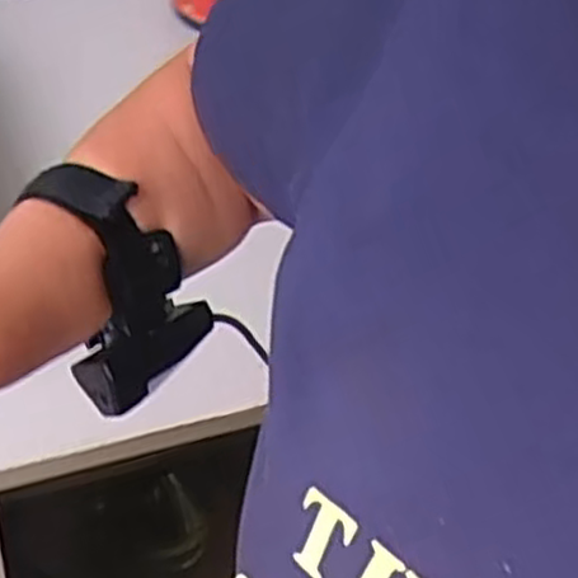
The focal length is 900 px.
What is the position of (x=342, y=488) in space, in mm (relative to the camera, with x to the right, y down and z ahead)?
(12, 50, 230)

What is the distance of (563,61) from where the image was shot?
202mm

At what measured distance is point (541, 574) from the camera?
0.196 m

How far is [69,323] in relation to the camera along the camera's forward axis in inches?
14.33

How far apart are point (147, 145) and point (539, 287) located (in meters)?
0.227

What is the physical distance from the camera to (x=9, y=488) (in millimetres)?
604

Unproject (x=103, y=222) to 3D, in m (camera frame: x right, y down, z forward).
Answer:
(-0.077, -0.027, 0.362)

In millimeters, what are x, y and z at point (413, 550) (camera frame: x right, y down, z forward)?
(28, 61, 216)

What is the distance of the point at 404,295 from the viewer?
0.220 m

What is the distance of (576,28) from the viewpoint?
0.202 meters

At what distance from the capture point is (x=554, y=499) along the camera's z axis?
0.633 ft

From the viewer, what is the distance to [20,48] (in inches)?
37.13

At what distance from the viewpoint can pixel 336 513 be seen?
0.758 feet
